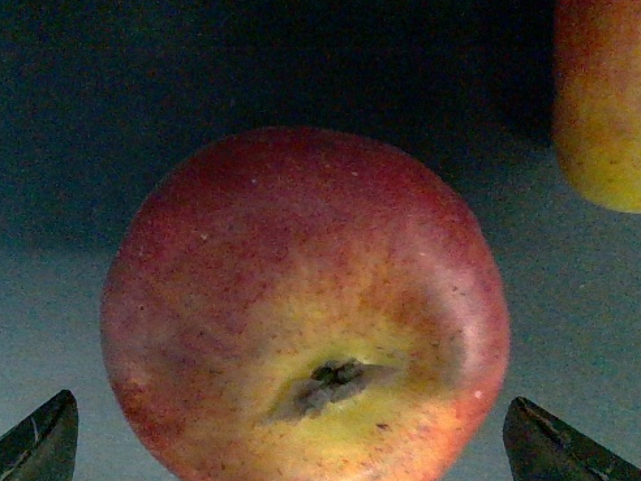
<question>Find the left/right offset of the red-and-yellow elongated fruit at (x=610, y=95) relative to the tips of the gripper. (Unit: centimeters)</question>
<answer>right 6.4 cm</answer>
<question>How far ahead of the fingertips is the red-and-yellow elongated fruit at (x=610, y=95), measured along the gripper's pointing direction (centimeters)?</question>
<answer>3.3 cm</answer>
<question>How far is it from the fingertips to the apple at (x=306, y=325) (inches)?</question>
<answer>1.2 in</answer>
